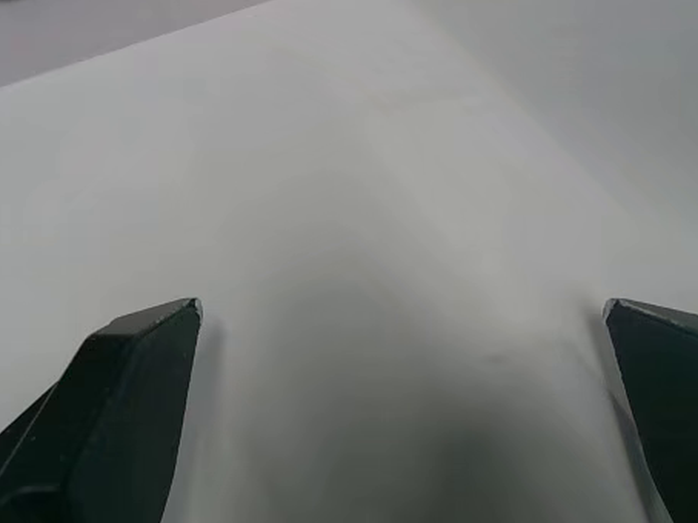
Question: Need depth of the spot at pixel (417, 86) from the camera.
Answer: Approx. 6.1 in.

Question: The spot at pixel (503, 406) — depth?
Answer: Approx. 3.9 in.

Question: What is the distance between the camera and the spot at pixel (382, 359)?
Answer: Approx. 4.2 in.

